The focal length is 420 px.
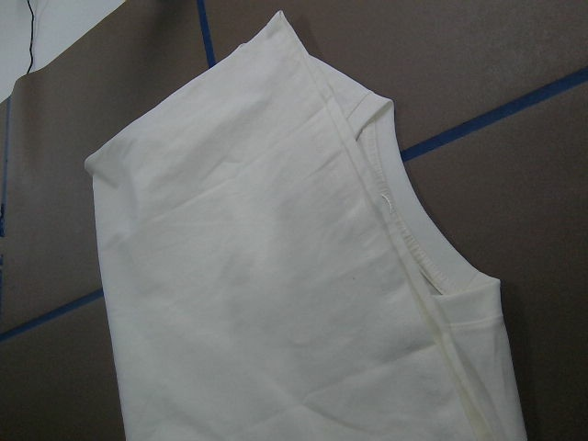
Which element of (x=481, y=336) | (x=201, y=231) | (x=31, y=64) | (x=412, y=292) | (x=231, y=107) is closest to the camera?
(x=481, y=336)

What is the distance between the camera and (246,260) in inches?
15.00

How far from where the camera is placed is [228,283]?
1.262ft

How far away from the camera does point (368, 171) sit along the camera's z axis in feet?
1.136

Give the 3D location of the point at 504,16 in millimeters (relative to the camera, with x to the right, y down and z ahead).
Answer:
(162, -157, 327)

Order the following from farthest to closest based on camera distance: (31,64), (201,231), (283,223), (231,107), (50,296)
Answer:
1. (31,64)
2. (50,296)
3. (231,107)
4. (201,231)
5. (283,223)

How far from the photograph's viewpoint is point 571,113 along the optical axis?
11.27 inches

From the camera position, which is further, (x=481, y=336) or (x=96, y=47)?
(x=96, y=47)

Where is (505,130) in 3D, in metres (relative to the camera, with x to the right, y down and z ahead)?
(0.151, -0.064, 0.304)

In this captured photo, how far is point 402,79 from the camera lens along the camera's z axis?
1.168ft

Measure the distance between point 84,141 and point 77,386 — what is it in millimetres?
305

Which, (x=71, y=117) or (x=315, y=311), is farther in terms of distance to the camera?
(x=71, y=117)

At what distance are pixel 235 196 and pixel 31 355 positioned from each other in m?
0.327

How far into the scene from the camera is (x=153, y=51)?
53.6cm

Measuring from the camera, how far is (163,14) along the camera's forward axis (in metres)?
0.547

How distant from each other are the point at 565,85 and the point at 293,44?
244 millimetres

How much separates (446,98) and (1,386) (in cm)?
59.0

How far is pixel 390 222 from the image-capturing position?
32.6 centimetres

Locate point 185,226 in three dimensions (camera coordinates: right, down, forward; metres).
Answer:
(-0.112, 0.007, 0.431)

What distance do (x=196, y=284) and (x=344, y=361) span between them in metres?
0.162

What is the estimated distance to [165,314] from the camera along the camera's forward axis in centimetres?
40.9

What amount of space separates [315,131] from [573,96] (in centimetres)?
19.6

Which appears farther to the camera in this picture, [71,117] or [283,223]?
[71,117]
